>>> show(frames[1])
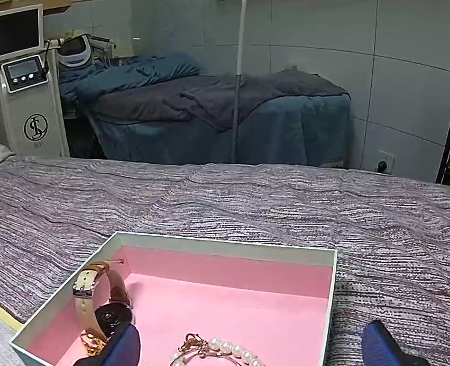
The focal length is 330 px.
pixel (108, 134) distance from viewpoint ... 1652 mm
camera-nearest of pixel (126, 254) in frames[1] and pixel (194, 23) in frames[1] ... Pixel (126, 254) in frames[1]
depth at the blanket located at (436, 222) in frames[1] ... 313 mm
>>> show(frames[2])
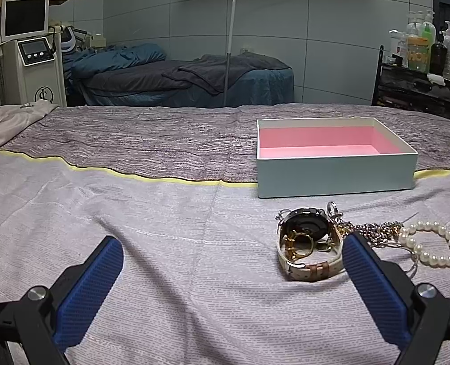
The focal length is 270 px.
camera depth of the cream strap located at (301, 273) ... 194 mm
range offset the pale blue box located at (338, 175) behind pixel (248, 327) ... 122 mm
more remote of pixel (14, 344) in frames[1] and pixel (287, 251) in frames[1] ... Pixel (287, 251) in frames[1]
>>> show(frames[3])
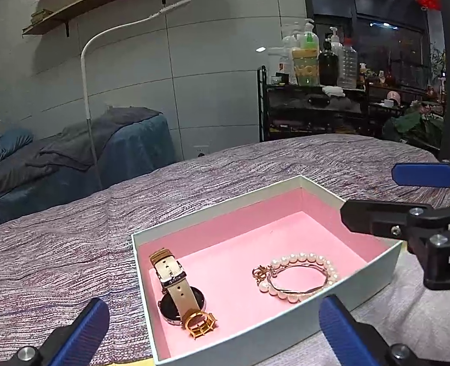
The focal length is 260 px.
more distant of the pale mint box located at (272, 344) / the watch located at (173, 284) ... The watch
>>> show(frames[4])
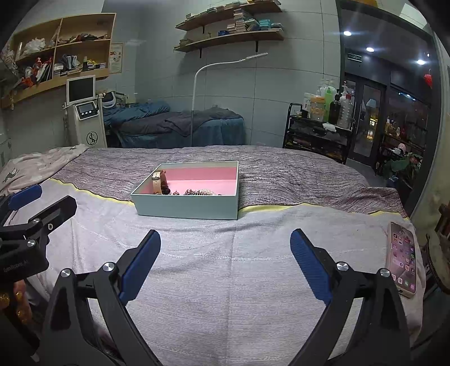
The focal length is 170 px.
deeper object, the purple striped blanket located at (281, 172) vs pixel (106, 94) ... Pixel (106, 94)
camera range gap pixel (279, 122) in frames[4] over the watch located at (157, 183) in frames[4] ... 1041 mm
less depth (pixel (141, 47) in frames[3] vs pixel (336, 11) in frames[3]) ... Pixel (141, 47) in frames[3]
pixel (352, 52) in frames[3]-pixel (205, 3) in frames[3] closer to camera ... Pixel (352, 52) in frames[3]
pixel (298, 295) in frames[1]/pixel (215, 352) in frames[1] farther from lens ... Pixel (298, 295) in frames[1]
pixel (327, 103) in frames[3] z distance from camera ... 765 mm
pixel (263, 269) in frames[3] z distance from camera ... 235 mm
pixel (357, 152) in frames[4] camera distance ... 2550 mm
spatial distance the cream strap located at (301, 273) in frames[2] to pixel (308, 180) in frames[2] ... 131 mm
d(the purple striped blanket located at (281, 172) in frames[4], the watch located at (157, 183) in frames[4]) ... 321 mm
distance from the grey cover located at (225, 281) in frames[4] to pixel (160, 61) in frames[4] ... 2722 mm
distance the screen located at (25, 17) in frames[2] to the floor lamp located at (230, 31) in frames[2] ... 1386 mm
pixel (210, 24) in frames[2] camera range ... 1742 mm
